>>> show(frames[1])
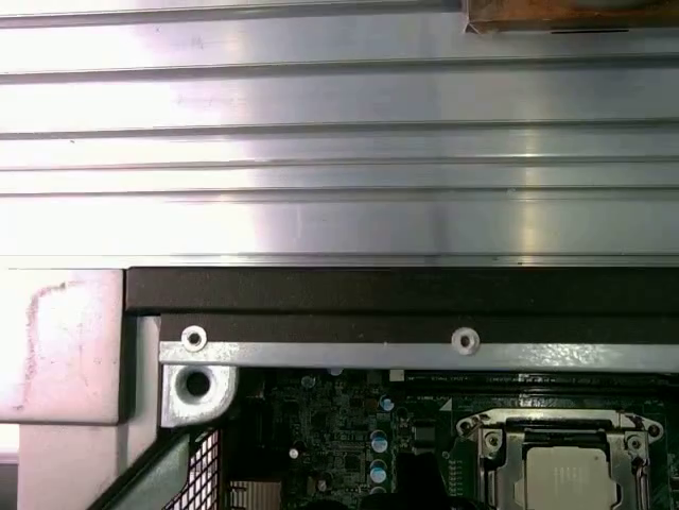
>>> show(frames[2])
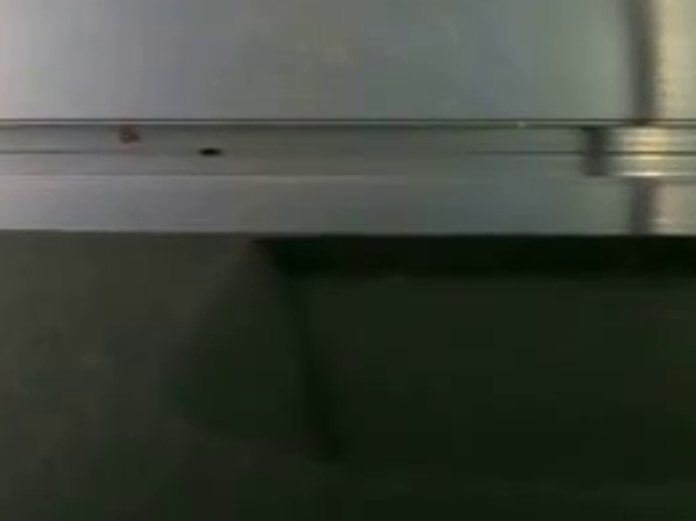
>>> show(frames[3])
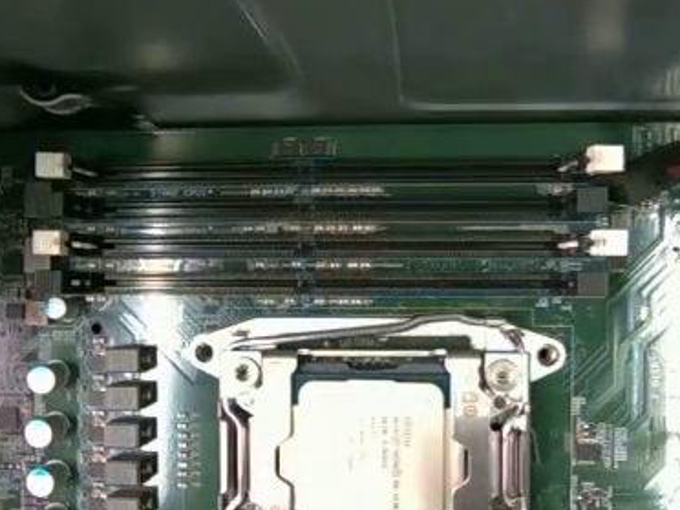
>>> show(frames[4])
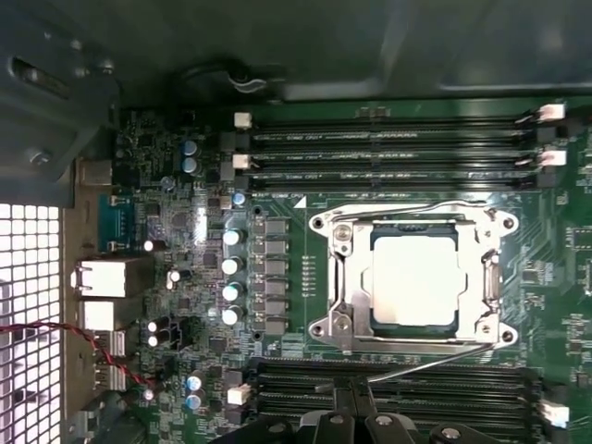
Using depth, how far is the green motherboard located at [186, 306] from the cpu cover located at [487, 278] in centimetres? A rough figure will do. 15 centimetres
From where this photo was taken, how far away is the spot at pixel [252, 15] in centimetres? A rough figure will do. 12 centimetres
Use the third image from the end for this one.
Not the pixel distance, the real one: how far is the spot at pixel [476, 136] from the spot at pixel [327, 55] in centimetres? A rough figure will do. 3 centimetres
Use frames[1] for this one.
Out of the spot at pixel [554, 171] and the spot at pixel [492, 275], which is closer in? the spot at pixel [492, 275]
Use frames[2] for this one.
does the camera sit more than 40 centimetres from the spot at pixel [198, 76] nope
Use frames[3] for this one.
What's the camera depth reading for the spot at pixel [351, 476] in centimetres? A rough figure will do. 19 centimetres
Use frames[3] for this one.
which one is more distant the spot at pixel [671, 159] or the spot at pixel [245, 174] the spot at pixel [245, 174]
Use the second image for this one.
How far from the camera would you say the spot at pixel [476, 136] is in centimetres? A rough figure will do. 21 centimetres
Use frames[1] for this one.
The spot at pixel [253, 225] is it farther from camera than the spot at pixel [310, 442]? yep
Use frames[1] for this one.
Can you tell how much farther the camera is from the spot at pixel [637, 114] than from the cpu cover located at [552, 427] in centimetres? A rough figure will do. 4 centimetres
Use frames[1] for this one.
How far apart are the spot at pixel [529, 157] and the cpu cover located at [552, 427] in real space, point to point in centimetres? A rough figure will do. 15 centimetres
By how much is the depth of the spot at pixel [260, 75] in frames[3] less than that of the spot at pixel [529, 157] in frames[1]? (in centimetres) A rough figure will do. 8 centimetres
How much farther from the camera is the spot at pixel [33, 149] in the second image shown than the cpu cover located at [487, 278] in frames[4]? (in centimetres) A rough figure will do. 3 centimetres
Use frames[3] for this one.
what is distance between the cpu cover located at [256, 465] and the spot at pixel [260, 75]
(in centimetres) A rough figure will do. 10 centimetres
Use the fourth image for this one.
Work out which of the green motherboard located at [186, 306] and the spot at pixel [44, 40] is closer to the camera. the spot at pixel [44, 40]
